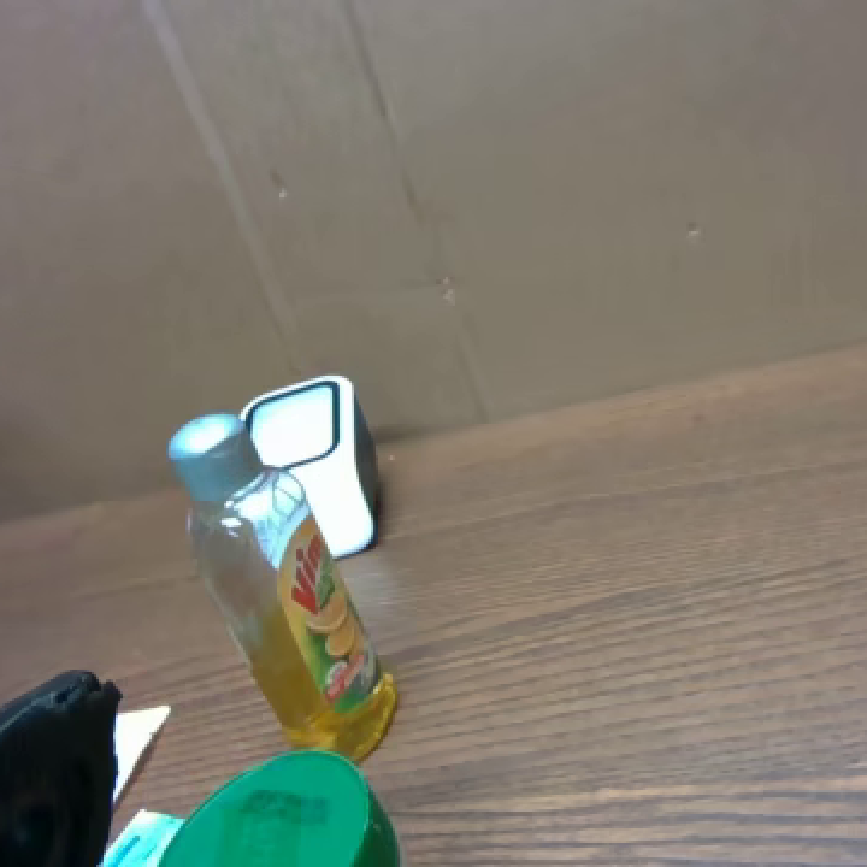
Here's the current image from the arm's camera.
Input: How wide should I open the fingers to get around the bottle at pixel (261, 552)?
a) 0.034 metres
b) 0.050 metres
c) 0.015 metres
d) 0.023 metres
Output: b)
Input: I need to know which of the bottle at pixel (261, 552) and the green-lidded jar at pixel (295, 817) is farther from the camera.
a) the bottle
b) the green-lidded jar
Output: a)
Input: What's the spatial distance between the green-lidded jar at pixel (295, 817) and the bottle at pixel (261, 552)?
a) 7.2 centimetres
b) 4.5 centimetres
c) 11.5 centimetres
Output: c)
